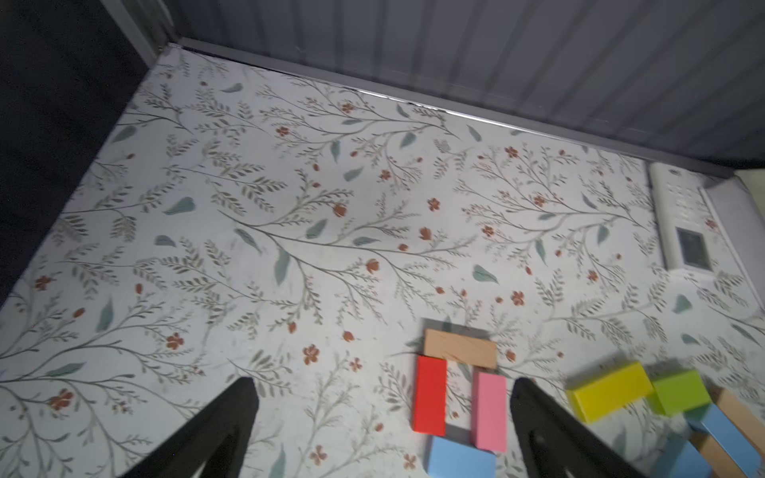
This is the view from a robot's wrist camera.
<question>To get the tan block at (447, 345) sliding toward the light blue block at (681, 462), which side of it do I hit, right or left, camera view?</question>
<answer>left</answer>
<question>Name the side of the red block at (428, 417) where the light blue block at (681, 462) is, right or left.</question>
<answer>right</answer>
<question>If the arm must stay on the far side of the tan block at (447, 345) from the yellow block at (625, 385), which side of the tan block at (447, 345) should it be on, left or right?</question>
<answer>left</answer>
